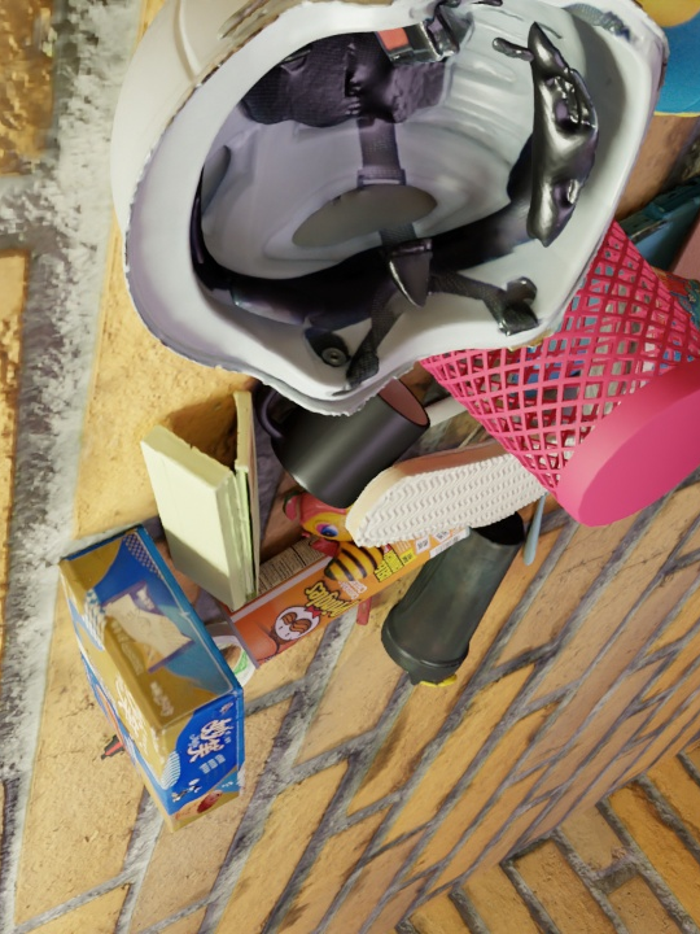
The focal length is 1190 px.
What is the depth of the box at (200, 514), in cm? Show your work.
Opposite edges: (234, 392), (244, 605)
Physical span across the line of sight ≈ 15.2 cm
Span in the image = sqrt((244 - 234)^2 + (605 - 392)^2) = 213 px
Distance from the camera = focal length * physical span / span in the image = 1190 * 15.2 / 213 = 84.9 cm
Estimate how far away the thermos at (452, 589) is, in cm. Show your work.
Opposite edges: (516, 514), (430, 684)
Physical span across the line of sight ≈ 19.6 cm
Span in the image = sqrt((516 - 430)^2 + (684 - 514)^2) = 191 px
Distance from the camera = focal length * physical span / span in the image = 1190 * 19.6 / 191 = 122.1 cm
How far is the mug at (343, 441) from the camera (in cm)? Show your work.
Opposite edges: (257, 419), (430, 420)
Physical span across the line of sight ≈ 12.3 cm
Span in the image = sqrt((430 - 257)^2 + (420 - 419)^2) = 173 px
Distance from the camera = focal length * physical span / span in the image = 1190 * 12.3 / 173 = 84.6 cm
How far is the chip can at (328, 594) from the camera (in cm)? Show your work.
Opposite edges: (225, 657), (467, 530)
Physical span across the line of sight ≈ 23.5 cm
Span in the image = sqrt((467 - 225)^2 + (657 - 530)^2) = 273 px
Distance from the camera = focal length * physical span / span in the image = 1190 * 23.5 / 273 = 102.4 cm
